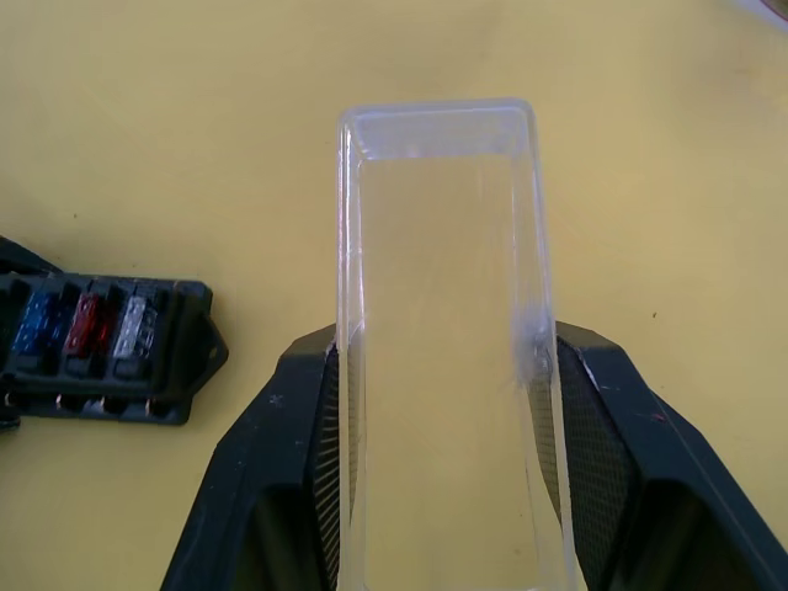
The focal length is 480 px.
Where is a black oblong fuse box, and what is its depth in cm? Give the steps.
Location: (96, 347)
Opposite edges: (107, 417), (116, 277)
Span in pixels = sqrt((116 - 107)^2 + (417 - 277)^2) = 140 px
Actual span: about 4.1 cm
Depth = focal length * actual span / span in pixels = 480 * 4.1 / 140 = 14.1 cm
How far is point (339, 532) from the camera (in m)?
0.07
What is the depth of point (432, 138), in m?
0.10
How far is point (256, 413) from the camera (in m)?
0.07
